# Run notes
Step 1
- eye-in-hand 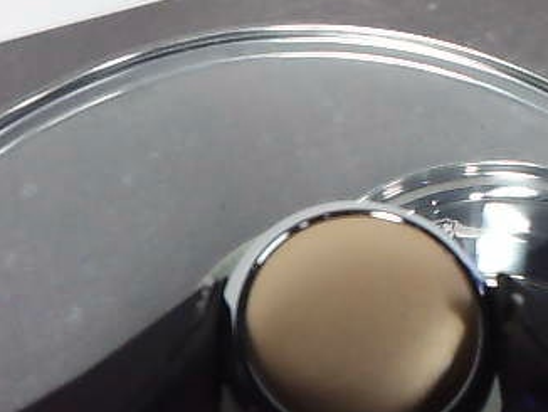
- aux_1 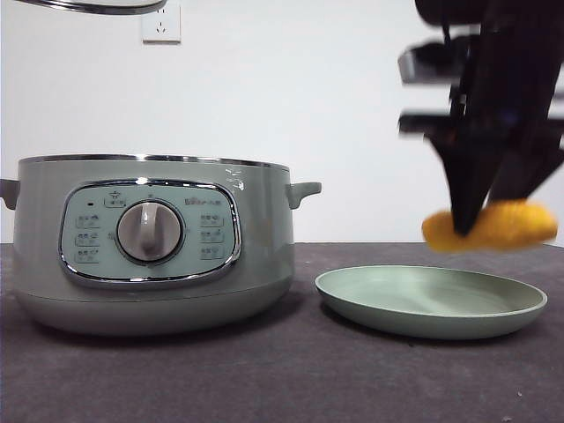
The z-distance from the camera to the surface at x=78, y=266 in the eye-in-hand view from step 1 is 0.199 meters.
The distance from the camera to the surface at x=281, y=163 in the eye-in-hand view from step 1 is 0.201 meters.
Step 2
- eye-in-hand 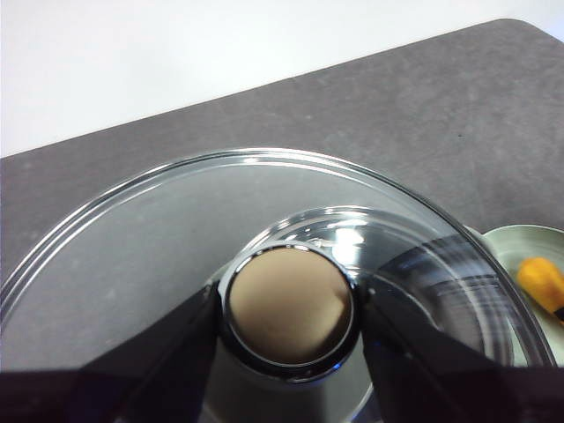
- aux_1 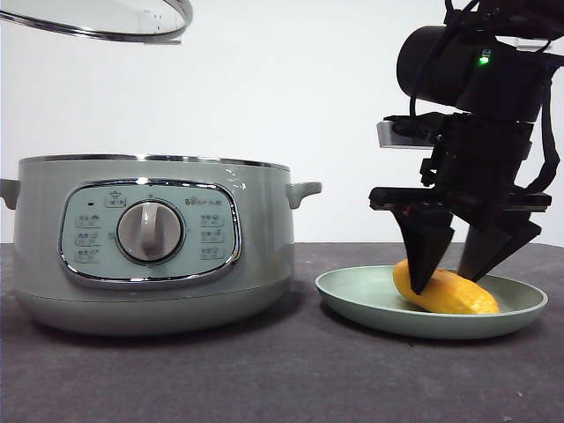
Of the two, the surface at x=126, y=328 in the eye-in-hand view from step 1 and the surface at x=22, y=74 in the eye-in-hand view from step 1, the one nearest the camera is the surface at x=126, y=328 in the eye-in-hand view from step 1.
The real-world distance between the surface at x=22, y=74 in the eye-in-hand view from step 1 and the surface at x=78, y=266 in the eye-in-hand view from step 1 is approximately 0.601 meters.
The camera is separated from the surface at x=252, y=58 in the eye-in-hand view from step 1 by 0.197 meters.
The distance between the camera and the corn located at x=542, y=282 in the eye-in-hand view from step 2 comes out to 0.456 meters.
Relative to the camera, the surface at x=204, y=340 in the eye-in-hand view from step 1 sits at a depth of 0.113 meters.
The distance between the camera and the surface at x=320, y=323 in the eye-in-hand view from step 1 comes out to 0.114 meters.
